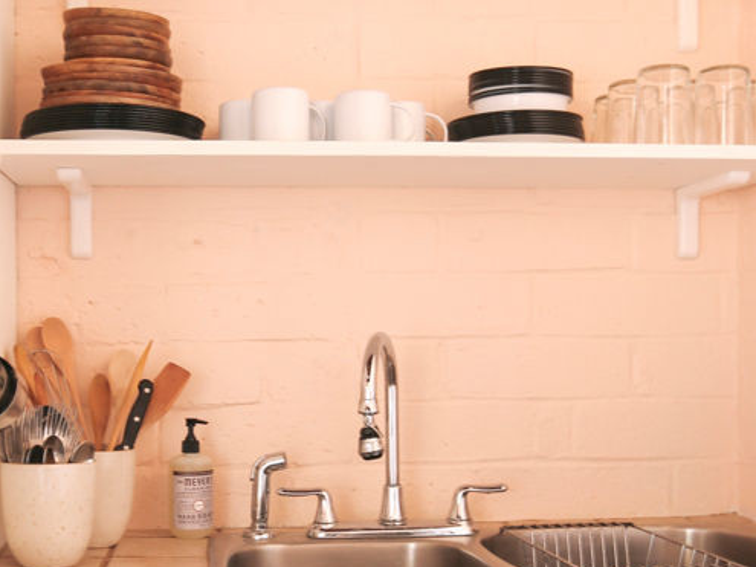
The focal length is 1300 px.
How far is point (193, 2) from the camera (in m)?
2.215
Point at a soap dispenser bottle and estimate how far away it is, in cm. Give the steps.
Pixel: (191, 488)
Endpoints: (190, 538), (193, 417)
Size in pixels = √((193 − 190)² + (538 − 417)²) = 121 px
True size ≈ 19.4 cm
Depth = focal length × true size / size in pixels = 1300 × 19.4 / 121 = 208.4 cm
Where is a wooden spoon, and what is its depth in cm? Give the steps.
Pixel: (64, 358)
Endpoints: (51, 317), (83, 425)
Size in pixels = √((83 − 51)² + (425 − 317)²) = 113 px
True size ≈ 18.4 cm
Depth = focal length × true size / size in pixels = 1300 × 18.4 / 113 = 211.7 cm
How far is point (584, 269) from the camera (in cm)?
226.4
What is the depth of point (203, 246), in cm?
220.4
